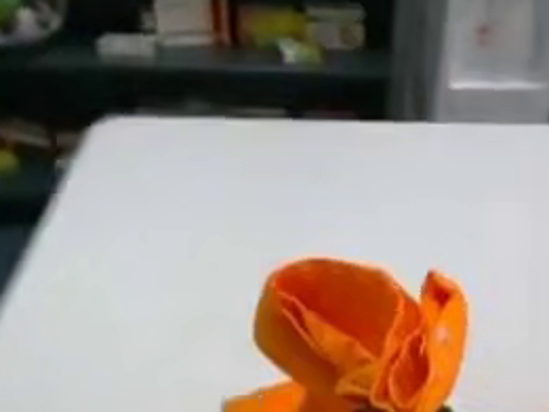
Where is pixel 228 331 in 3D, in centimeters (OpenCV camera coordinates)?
(-2.6, 7.5, 41.5)

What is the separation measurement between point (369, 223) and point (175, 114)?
4.968 ft

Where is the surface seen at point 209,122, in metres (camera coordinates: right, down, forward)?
(-0.057, -0.075, 0.652)

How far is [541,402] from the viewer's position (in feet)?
1.169

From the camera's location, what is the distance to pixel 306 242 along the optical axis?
490 mm

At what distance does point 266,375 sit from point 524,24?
55.08 inches

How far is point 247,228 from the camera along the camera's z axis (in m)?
0.507

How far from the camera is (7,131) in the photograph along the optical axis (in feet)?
6.515

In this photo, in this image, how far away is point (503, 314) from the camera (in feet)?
1.375

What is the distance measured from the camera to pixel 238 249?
486mm

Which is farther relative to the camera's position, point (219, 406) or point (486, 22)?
point (486, 22)

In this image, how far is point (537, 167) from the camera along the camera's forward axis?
578 millimetres

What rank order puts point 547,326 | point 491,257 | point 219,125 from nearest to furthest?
point 547,326
point 491,257
point 219,125

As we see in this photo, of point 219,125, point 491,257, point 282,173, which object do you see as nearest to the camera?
point 491,257

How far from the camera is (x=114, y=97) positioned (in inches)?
78.99

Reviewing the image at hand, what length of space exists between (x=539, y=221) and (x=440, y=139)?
145 mm

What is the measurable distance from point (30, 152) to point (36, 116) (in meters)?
0.112

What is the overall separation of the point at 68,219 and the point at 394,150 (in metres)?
0.274

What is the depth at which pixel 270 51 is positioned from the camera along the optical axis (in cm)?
177.0

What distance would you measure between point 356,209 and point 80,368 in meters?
0.233

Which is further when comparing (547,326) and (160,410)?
(547,326)

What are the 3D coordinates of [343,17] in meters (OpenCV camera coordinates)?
(0.181, -0.474, 1.775)

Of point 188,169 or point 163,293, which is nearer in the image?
point 163,293
